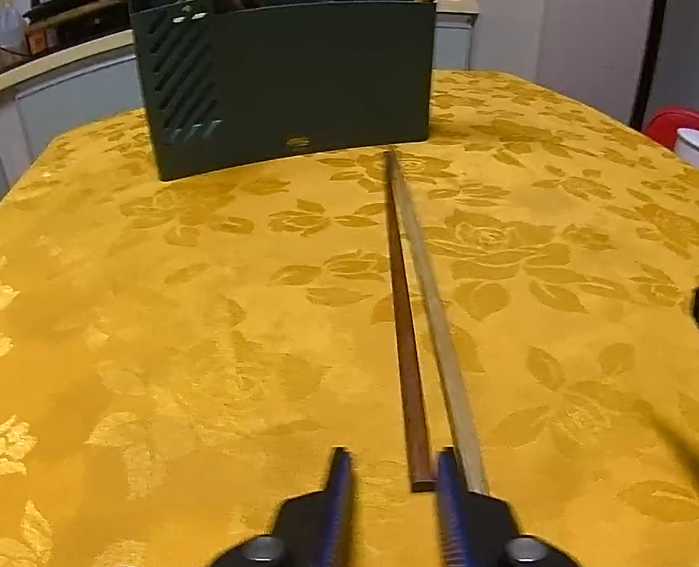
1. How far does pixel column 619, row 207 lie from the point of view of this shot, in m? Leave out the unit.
0.265
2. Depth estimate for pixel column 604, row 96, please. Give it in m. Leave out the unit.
0.894
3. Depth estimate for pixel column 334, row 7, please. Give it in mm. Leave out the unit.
269
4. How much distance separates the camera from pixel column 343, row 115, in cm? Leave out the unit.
32.2
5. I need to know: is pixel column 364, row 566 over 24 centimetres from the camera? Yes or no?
no
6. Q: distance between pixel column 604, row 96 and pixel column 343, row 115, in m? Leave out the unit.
0.885
